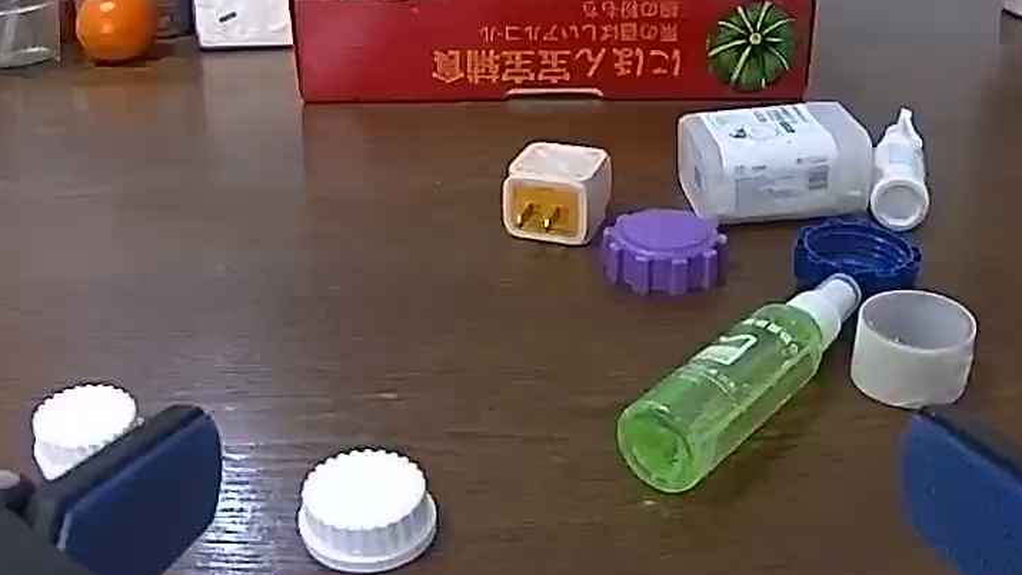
Is the 10 centimetres opening of the gripper too small for the white plug adapter?
[A] No
[B] Yes
A

Moving the open red cardboard box at column 556, row 50 horizontally to reach the white rectangular bottle at column 778, row 165: right or left?
[A] left
[B] right
B

in this photo, which way does the small white dropper bottle at column 902, row 172 have to slide to end up at the open red cardboard box at column 556, row 50: right or left?
[A] left
[B] right
A

Suppose the open red cardboard box at column 556, row 50 doesn't move. Would the purple toothed lid have to travel farther from the camera or closer to the camera to reach it?
[A] farther
[B] closer
A

Which way across the photo must the blue toothed cap at column 856, row 258 be dragged so that it reaches the purple toothed lid? Choose right or left.
[A] left
[B] right
A

